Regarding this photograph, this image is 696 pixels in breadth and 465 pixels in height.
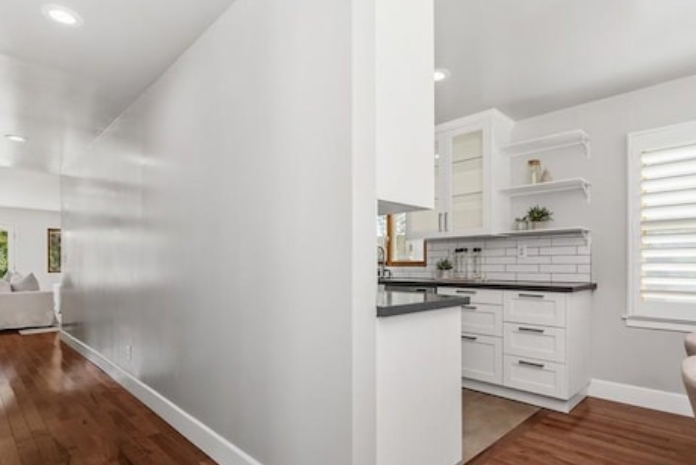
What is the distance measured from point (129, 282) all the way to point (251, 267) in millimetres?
1979

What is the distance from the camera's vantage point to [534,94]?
10.6 feet

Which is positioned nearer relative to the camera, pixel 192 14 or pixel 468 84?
pixel 192 14

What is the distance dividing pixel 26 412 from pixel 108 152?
7.58 feet

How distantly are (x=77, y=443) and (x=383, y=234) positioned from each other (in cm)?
327

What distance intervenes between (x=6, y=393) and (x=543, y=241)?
185 inches

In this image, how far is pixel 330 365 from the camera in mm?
1506

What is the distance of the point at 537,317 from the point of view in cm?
294

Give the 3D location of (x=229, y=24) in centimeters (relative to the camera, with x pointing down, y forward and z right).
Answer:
(-108, 222, -61)

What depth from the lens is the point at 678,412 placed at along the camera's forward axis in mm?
2696

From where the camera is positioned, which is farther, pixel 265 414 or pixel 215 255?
pixel 215 255

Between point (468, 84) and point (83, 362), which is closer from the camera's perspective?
point (468, 84)

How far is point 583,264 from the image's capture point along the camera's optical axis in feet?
10.6

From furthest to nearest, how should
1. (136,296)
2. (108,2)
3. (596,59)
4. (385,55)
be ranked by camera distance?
1. (136,296)
2. (596,59)
3. (108,2)
4. (385,55)

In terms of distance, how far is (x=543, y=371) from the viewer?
287cm

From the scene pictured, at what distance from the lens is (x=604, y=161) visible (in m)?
3.22

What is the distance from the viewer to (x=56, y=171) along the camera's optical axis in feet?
20.0

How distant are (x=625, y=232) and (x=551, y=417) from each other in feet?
4.95

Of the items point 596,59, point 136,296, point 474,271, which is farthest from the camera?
point 474,271

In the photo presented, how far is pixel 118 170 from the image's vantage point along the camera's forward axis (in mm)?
3731

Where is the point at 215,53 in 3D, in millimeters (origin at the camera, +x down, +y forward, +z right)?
(-974, 2327, -722)

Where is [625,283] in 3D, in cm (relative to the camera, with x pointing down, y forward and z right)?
(40, 303, 215)

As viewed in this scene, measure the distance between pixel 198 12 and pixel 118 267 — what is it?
7.73 ft
